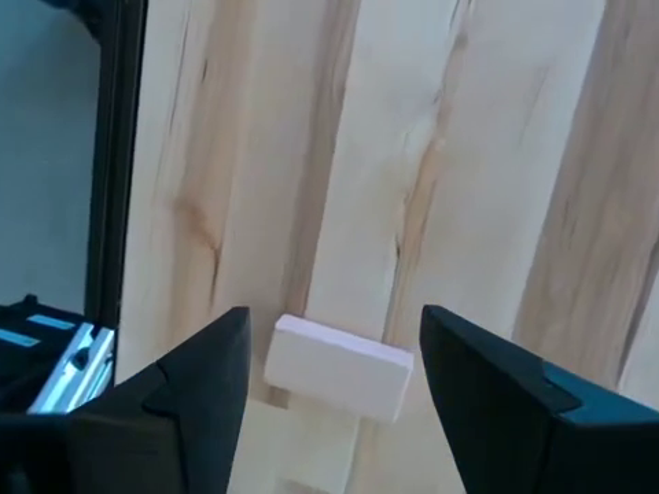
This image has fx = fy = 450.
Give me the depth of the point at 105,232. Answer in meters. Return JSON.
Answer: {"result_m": 0.216}
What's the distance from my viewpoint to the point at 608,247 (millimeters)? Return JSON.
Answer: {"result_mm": 181}
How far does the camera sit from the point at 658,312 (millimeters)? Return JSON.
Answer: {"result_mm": 182}
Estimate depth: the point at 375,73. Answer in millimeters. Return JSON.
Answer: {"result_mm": 184}
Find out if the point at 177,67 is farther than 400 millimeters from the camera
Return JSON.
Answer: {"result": false}
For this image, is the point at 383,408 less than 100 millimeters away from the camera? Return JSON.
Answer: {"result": false}
